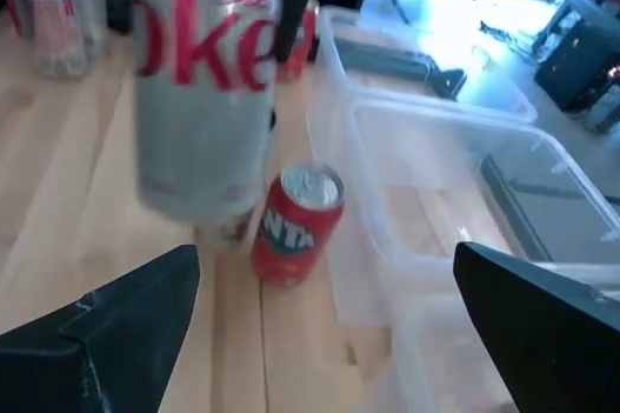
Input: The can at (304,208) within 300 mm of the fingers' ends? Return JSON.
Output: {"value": true}
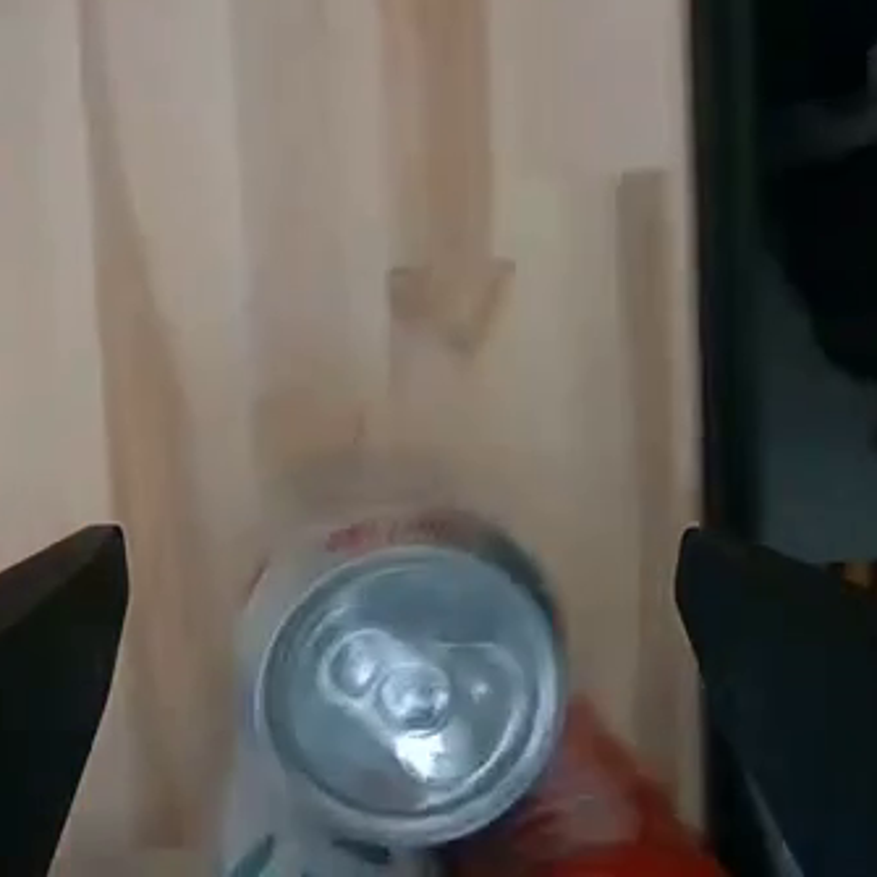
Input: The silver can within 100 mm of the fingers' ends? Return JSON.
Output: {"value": true}
